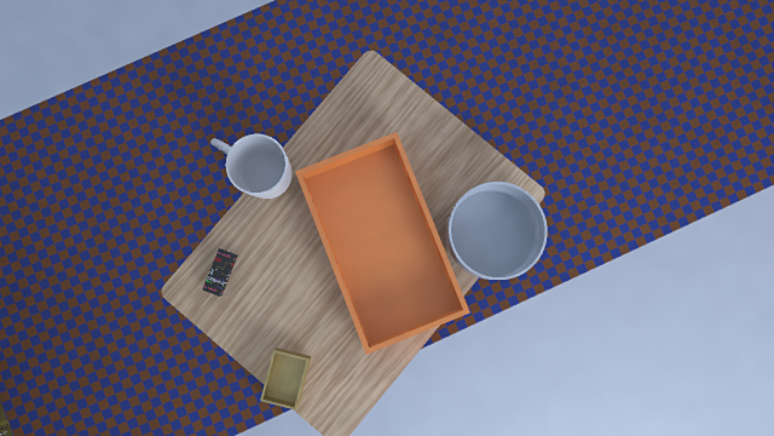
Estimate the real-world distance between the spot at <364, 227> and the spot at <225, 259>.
20.6 cm.

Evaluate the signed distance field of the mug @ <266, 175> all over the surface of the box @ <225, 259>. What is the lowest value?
8.8 cm.

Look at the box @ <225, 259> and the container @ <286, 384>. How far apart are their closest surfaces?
11.0 cm.

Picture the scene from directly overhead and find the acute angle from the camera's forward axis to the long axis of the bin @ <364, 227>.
23°.

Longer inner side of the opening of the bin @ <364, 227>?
25.9 cm.

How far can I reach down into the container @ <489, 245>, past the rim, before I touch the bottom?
5.8 cm.

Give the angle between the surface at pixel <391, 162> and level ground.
1°.

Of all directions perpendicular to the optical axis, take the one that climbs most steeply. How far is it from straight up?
84°.

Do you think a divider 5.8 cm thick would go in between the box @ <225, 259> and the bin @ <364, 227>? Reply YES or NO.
YES.

